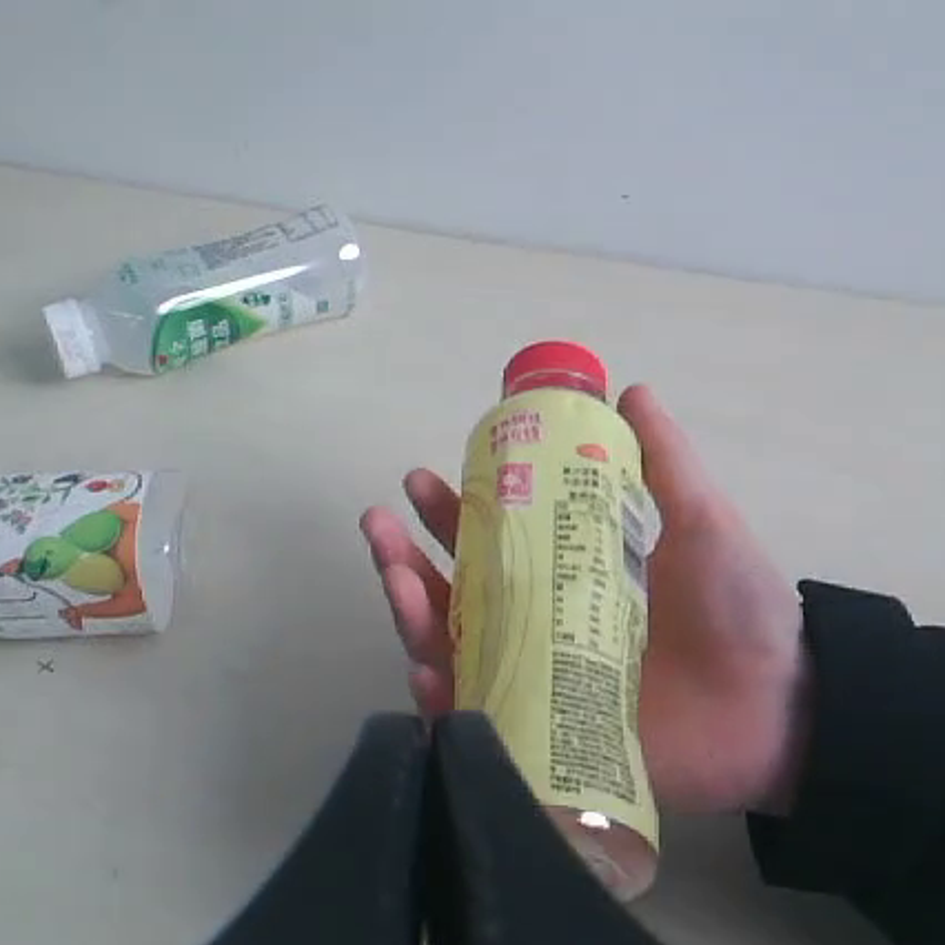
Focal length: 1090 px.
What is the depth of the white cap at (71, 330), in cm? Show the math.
Physical size: about 4.0 cm
Edges: (61, 300), (86, 374)
Apparent size = sqrt((86 - 61)^2 + (374 - 300)^2) = 78 px
Depth = focal length * physical size / apparent size = 1090 * 4.0 / 78 = 55.9 cm
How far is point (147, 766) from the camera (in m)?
0.438
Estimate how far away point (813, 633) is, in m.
0.315
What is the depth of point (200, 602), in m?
0.495
